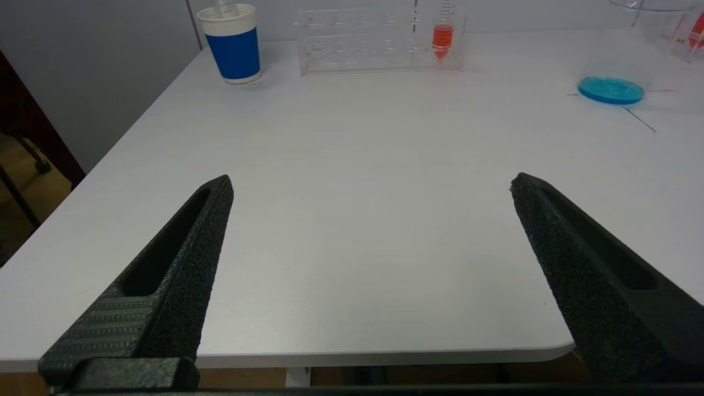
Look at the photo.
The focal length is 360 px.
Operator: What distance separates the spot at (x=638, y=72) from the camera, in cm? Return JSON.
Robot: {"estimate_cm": 40.6}
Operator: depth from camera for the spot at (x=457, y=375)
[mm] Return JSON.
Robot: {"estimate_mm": 235}
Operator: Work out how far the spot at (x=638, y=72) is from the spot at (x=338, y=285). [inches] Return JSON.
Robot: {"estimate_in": 16.8}
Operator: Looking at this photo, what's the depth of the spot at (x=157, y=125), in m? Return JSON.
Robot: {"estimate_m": 0.447}
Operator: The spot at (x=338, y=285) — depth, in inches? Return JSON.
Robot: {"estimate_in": 10.1}
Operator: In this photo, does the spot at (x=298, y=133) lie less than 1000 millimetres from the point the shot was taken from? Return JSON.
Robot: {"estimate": true}
